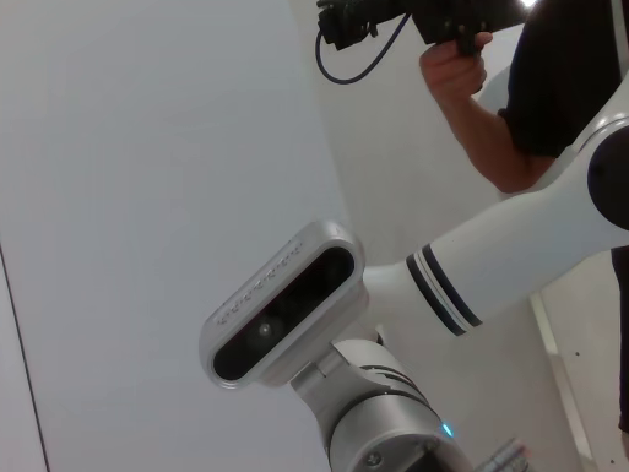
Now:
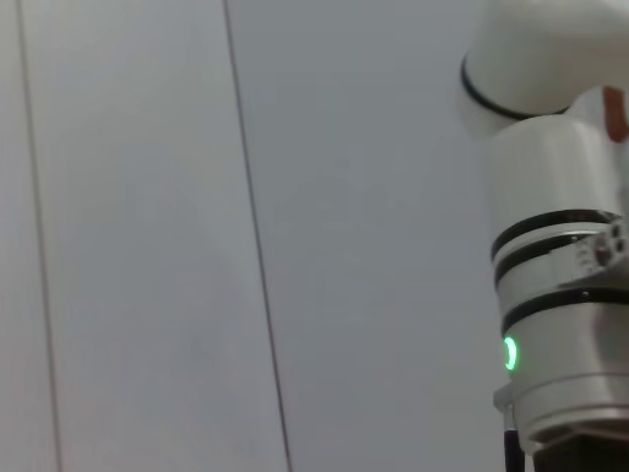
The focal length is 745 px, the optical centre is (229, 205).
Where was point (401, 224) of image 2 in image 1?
[166, 273]
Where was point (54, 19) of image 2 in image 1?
out of view
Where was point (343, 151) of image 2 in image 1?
[99, 201]
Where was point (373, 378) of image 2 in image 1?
[151, 439]
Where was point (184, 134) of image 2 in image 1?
out of view
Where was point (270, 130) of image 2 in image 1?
[17, 184]
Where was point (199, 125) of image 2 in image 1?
out of view
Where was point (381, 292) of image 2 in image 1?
[152, 346]
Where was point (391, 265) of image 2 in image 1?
[159, 316]
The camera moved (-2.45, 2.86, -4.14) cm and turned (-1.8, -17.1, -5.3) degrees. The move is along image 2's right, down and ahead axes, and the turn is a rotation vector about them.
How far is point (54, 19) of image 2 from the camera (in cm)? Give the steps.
Match in image 1: out of view, so can't triangulate
Estimated depth: about 59.0 cm
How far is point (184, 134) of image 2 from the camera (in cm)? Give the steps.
Match in image 1: out of view, so can't triangulate
Estimated depth: about 74.2 cm
